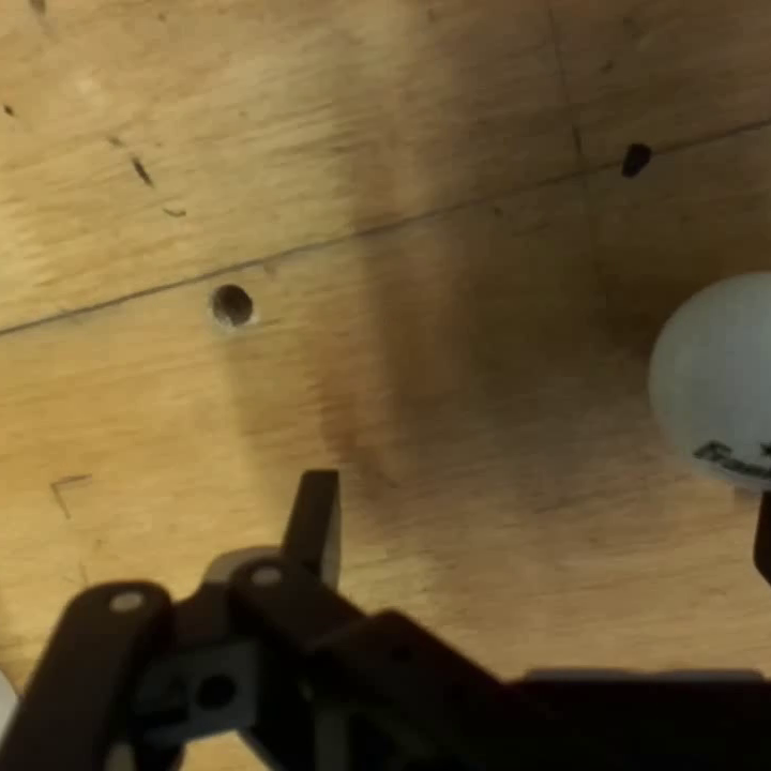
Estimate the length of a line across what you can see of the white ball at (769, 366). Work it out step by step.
Real size ≈ 3.8 cm
Edges: (769, 273), (769, 489)
Apparent size = 489 - 273 = 216 px
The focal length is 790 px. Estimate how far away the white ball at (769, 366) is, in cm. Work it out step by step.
Depth = focal length * real size / apparent size = 790 * 3.8 / 216 = 13.9 cm
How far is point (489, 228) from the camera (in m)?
0.162
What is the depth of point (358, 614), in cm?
10.5
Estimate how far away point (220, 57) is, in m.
0.157
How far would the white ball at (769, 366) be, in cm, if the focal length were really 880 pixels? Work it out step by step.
Depth = focal length * real size / apparent size = 880 * 3.8 / 216 = 15.5 cm
